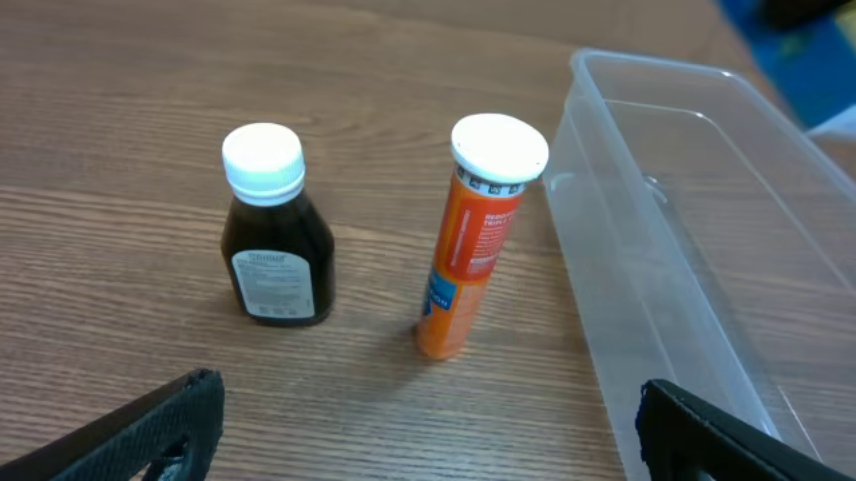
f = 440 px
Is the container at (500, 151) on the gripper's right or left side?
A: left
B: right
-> B: right
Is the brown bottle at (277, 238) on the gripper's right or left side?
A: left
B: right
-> A: left
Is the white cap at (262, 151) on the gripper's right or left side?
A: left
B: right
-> A: left
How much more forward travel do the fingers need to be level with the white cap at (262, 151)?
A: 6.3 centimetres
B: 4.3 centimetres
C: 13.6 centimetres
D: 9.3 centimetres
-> D: 9.3 centimetres
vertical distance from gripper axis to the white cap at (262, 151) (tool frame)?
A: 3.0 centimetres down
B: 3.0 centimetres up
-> B: 3.0 centimetres up
